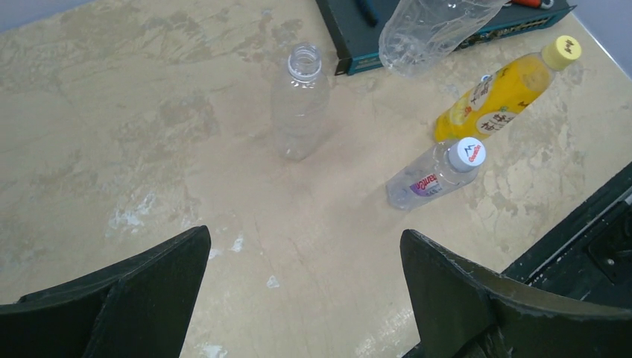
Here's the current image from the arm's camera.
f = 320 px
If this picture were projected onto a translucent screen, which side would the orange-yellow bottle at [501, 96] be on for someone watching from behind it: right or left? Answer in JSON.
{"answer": "left"}

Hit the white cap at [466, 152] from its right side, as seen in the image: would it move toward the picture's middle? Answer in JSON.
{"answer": "yes"}

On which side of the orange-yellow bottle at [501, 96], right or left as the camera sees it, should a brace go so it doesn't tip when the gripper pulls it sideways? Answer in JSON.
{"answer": "left"}

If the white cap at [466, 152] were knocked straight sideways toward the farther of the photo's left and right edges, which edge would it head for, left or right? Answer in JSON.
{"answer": "left"}

